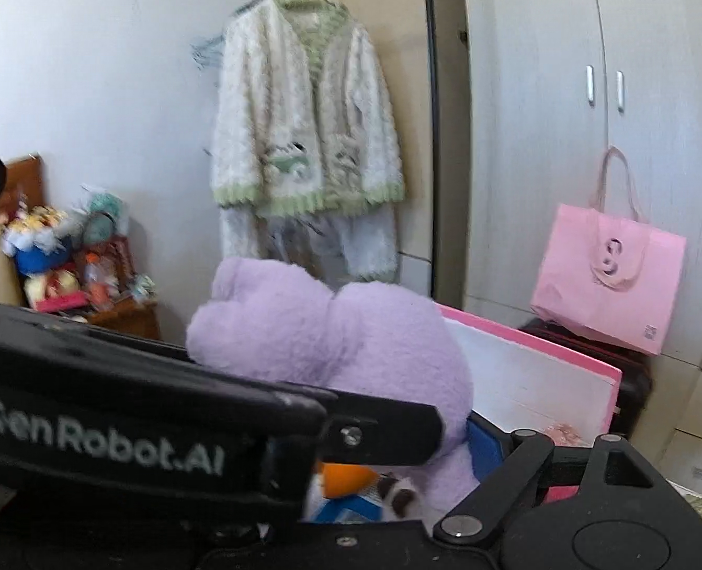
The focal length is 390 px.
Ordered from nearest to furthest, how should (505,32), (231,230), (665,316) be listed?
(665,316)
(505,32)
(231,230)

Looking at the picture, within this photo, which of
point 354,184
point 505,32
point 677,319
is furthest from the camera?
point 354,184

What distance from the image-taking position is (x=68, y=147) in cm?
106.8

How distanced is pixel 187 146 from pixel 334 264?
0.766 meters

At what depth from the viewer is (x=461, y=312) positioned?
349 mm

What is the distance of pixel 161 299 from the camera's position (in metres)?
1.471

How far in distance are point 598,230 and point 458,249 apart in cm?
55.4

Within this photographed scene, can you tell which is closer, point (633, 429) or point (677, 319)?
point (633, 429)

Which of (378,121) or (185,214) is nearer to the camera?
(378,121)

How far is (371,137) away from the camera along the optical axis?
109.2 cm

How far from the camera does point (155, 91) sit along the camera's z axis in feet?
3.965

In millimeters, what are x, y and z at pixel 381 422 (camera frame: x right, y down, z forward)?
(8, 36, 99)

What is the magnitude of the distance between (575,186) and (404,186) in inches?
23.03

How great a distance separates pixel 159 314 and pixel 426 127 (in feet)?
4.031

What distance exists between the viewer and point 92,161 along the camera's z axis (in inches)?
45.05

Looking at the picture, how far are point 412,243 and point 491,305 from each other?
0.378 meters

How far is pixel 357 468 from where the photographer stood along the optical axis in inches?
9.78

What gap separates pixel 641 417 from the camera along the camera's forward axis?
784 millimetres

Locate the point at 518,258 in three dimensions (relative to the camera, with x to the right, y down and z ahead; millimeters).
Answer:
(431, -75, 943)

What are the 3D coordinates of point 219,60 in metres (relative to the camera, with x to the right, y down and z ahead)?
(-0.450, -0.802, 1.157)

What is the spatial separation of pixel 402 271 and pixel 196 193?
86.5cm

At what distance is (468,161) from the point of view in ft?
3.682

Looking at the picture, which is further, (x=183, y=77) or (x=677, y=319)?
(x=183, y=77)
